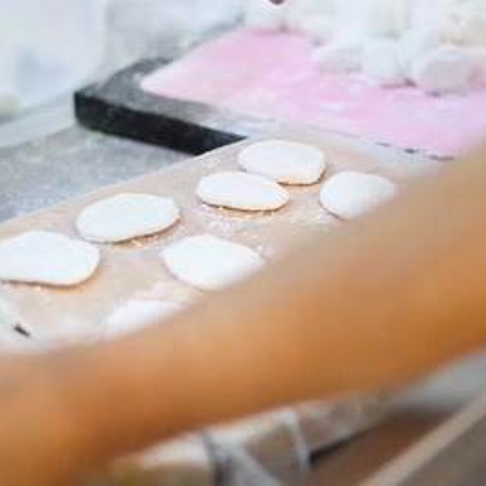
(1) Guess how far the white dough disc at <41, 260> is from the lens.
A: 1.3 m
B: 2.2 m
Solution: A
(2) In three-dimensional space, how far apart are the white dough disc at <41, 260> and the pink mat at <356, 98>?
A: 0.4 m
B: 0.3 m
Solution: A
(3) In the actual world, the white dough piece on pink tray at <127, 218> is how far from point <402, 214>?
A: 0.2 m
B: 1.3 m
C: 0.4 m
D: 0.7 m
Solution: C
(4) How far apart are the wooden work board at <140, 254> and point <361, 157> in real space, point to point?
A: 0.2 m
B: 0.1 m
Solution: A
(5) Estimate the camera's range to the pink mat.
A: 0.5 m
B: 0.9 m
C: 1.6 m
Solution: C
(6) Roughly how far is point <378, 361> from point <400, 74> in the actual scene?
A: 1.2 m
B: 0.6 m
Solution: B
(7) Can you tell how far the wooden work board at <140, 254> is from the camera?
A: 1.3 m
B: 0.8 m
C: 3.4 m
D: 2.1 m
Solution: A
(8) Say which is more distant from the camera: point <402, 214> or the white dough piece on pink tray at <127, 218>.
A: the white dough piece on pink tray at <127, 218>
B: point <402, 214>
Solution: A
